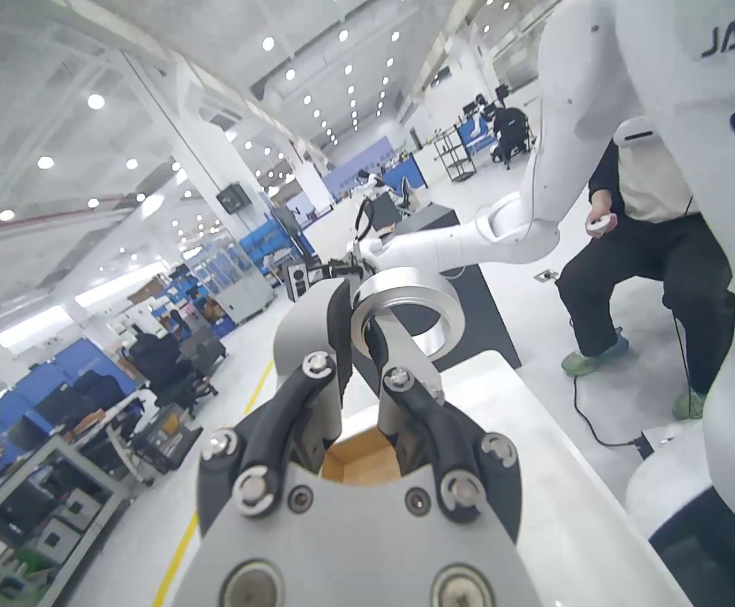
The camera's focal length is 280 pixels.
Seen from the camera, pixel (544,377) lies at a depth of 1327 millimeters.
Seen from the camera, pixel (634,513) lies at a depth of 558 millimeters.
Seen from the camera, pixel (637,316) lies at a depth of 1300 millimeters.
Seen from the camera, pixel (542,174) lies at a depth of 402 millimeters.
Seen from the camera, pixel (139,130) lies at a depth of 4513 millimeters.
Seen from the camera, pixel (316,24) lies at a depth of 4577 millimeters.
